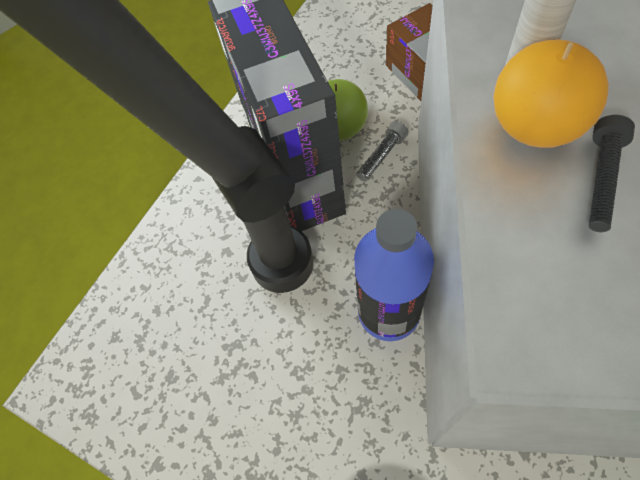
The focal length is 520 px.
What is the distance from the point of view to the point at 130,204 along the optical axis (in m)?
1.760

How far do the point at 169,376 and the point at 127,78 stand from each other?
354 mm

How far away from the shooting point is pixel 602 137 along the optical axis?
328mm

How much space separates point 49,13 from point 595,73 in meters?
0.283

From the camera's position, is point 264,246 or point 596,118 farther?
point 264,246

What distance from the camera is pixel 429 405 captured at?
0.473m

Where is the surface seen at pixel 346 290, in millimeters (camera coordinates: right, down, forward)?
(29, 55, 562)

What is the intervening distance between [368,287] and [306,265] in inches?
5.30

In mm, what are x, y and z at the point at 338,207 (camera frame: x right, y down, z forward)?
(21, -37, 585)

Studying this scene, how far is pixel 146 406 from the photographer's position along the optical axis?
0.525 meters

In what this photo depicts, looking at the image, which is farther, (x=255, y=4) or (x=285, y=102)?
(x=255, y=4)

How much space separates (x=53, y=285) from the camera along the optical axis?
1.646 meters

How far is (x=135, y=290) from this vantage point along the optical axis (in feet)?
1.920

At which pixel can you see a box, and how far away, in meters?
(285, 102), 0.428 meters

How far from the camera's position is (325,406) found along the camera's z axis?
50.9 centimetres

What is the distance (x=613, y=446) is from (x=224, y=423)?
0.340 metres

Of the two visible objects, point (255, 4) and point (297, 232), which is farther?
point (297, 232)

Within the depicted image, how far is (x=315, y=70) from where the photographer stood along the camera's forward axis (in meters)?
0.441
